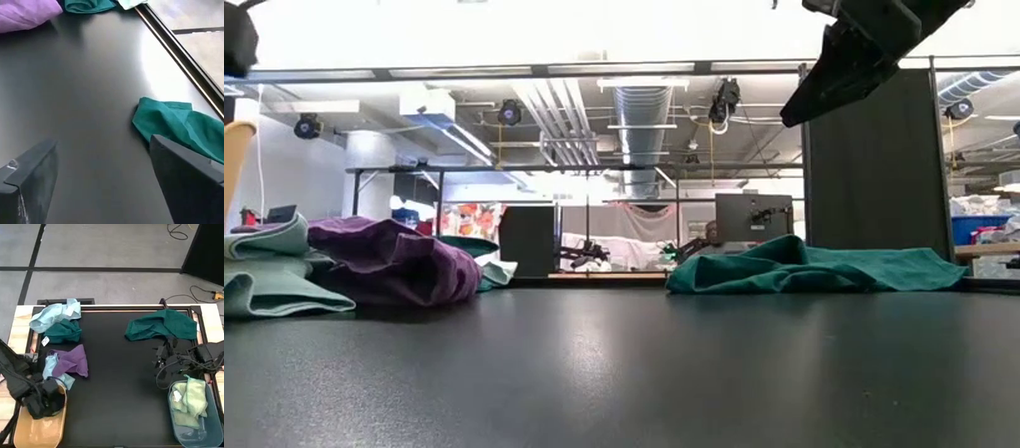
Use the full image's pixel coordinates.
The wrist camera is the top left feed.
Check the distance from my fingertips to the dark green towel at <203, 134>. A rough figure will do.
approximately 11 inches
